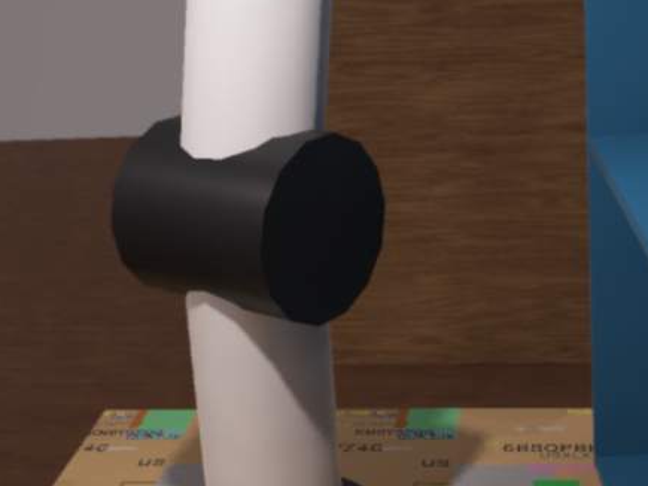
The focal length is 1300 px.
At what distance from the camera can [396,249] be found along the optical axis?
2788 millimetres

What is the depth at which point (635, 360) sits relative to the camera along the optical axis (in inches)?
29.34

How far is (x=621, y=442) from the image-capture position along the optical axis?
762 mm

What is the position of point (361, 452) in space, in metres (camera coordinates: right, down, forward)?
(0.023, 0.128, 0.809)

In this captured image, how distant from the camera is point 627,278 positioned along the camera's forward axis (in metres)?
0.730

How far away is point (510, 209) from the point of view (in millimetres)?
2722

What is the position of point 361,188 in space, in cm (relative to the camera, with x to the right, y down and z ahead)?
(1.7, -2.5, 60.4)

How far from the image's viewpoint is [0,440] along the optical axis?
2678 mm

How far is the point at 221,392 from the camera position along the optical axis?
2.024 ft

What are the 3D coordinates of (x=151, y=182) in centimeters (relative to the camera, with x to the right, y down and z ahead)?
(-7.9, -2.8, 60.0)

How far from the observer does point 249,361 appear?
0.606m

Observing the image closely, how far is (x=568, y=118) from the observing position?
2.641m
